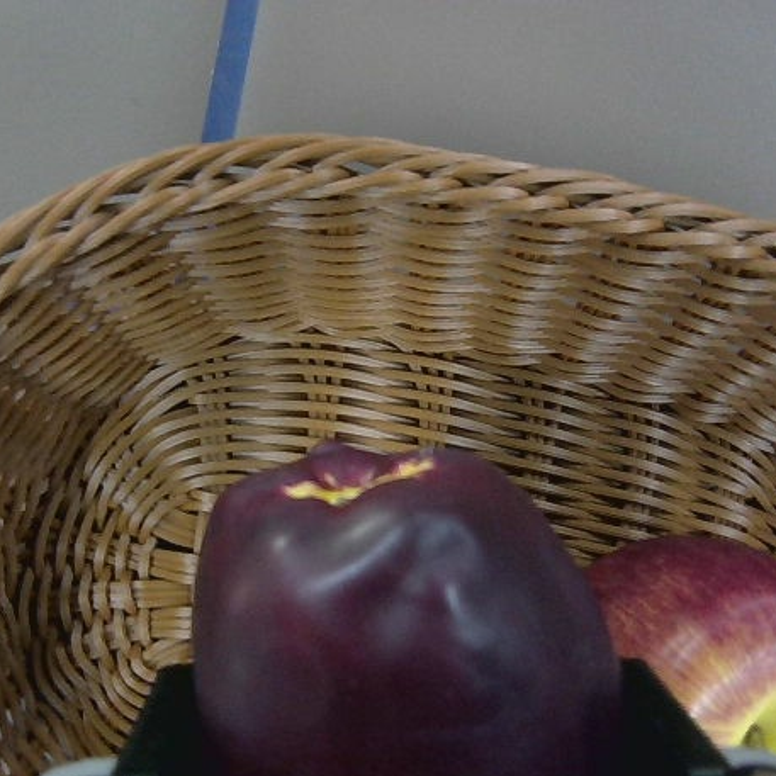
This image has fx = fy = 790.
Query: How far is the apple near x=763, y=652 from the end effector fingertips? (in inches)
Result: 3.3
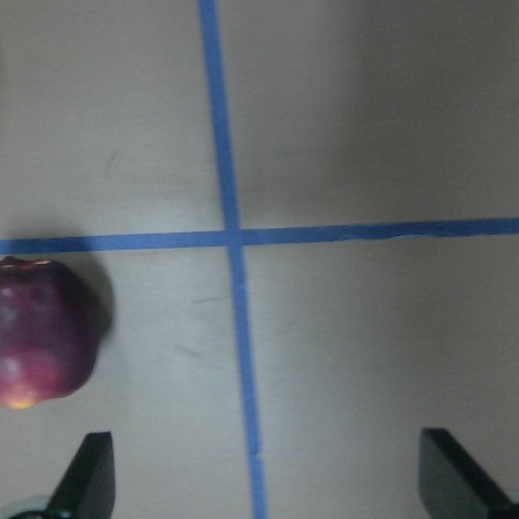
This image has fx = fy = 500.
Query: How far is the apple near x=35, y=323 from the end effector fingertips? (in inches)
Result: 6.9
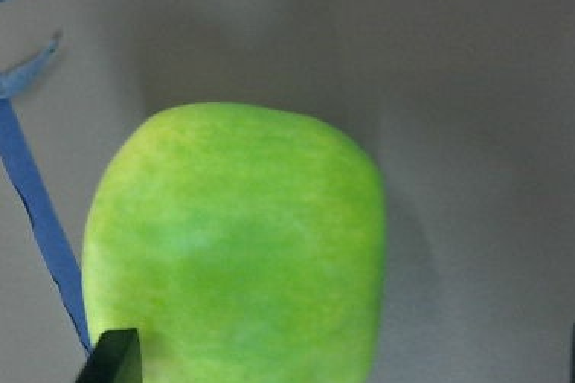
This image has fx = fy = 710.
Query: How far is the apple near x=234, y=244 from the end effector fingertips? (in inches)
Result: 1.5
